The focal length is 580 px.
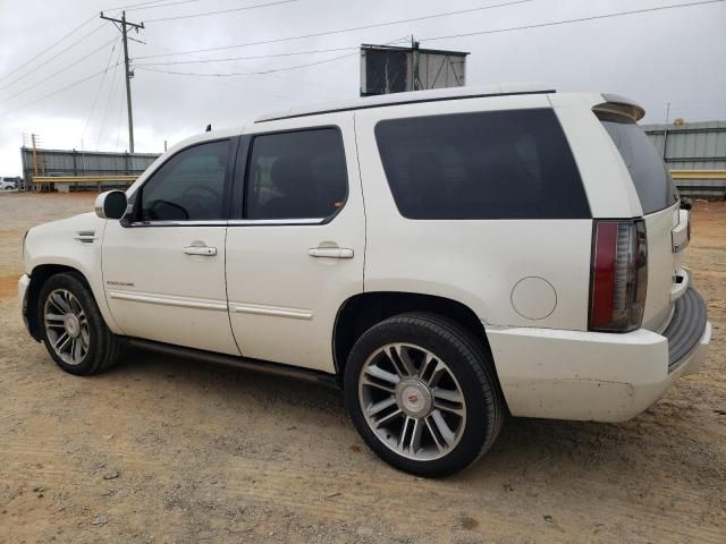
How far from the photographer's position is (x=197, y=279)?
3.56m

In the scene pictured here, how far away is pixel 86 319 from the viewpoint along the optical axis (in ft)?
14.0

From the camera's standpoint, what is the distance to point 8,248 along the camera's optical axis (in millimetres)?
12430

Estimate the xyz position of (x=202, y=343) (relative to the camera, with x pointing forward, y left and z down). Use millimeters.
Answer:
(3727, 1037, 465)

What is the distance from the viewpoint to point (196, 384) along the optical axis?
4297 mm

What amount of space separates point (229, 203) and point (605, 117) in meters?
2.13

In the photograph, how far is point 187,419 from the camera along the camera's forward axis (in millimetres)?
3682

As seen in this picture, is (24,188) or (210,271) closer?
(210,271)

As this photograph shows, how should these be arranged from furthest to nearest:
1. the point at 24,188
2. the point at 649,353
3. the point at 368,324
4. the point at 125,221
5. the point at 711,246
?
the point at 24,188, the point at 711,246, the point at 125,221, the point at 368,324, the point at 649,353

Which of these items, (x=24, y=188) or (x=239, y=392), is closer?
(x=239, y=392)

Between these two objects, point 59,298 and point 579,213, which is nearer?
point 579,213

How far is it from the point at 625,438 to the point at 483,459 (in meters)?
0.90

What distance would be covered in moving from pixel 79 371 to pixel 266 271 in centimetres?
212

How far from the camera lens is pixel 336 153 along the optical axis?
318cm

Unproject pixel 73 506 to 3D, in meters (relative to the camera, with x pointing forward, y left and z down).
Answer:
(2.73, 1.37, 1.11)

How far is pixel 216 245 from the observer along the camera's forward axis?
3467mm

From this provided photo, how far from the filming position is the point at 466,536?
2.48m

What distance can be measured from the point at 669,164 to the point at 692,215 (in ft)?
14.1

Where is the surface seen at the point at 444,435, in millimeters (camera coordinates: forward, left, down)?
(2828, -398, 803)

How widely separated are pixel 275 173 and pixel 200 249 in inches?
25.7

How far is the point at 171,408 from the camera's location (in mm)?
3859

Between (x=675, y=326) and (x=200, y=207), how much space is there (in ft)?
9.23

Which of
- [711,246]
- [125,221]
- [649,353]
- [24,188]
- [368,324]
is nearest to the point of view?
[649,353]
